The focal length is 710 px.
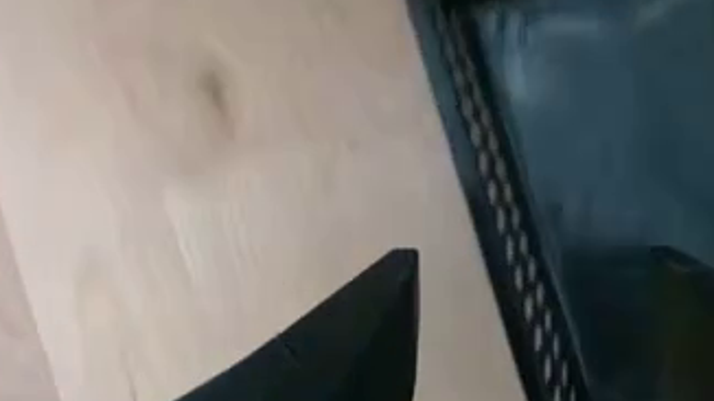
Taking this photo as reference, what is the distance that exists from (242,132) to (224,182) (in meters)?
0.016

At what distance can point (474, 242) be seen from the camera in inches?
7.87

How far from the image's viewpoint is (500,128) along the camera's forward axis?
19.6 centimetres

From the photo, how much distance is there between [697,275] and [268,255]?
0.464ft

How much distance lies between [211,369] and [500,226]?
0.339ft

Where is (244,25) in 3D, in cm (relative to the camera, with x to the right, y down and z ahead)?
(-3.3, -5.3, 21.7)

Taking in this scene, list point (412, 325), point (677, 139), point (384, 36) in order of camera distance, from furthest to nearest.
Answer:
point (384, 36), point (677, 139), point (412, 325)

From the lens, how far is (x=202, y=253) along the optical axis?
215 millimetres

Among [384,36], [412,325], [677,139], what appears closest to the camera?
[412,325]

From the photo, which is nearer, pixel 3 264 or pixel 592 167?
pixel 592 167

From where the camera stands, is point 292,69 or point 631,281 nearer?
point 631,281

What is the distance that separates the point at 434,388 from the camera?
0.200 metres

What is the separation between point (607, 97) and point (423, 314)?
80 millimetres

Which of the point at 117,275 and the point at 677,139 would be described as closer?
the point at 677,139

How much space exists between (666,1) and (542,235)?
2.98 inches

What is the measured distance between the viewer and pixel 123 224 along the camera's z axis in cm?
22.1

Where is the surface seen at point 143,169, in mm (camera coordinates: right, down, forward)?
(-62, -9, 220)

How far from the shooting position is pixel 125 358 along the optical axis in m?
0.218

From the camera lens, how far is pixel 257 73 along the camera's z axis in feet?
0.707

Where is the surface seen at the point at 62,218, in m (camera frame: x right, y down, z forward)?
(-0.085, 0.005, 0.224)

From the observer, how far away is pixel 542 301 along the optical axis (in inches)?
7.06

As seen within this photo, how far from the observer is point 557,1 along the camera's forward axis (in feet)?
0.639

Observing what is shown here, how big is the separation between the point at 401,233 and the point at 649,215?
6.9cm
